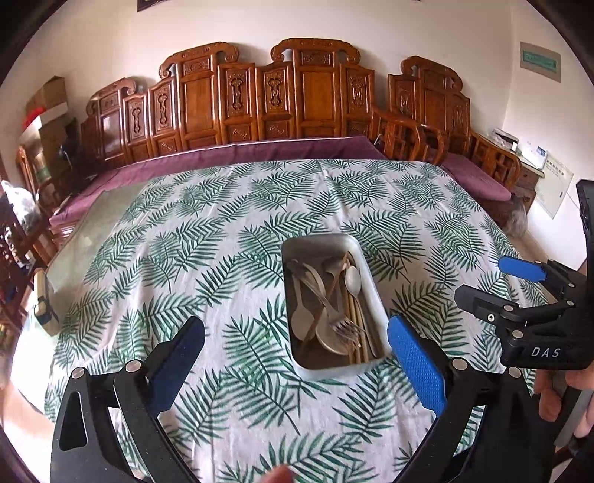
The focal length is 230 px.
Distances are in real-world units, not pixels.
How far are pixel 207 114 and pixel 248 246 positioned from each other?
1.14 m

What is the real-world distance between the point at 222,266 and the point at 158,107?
134.8 centimetres

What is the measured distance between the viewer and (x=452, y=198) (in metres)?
0.57

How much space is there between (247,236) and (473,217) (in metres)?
0.61

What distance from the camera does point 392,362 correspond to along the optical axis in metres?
0.27

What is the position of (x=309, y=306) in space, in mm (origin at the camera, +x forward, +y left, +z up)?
(324, -19, -77)

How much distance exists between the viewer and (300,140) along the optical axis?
1155mm

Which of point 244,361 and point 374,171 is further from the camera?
point 374,171

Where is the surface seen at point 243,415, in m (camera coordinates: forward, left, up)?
(0.218, 0.064, -0.196)

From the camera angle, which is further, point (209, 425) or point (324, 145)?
point (324, 145)

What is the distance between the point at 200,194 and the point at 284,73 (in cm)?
99.2

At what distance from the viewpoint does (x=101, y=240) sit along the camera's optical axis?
0.45 m

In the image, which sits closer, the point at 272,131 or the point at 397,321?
the point at 397,321

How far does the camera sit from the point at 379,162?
0.70 m

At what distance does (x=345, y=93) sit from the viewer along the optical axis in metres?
1.08

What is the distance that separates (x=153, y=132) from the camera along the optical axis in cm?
110.1

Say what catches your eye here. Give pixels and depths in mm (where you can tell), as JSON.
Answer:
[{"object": "leaf-print tablecloth", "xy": [208, 237], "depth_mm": 439}, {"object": "glass tabletop", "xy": [88, 230]}, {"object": "long carved wooden bench", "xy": [259, 100], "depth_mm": 1084}, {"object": "purple cushion", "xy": [237, 152], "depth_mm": 1070}]

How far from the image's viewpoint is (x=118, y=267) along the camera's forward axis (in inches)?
15.17
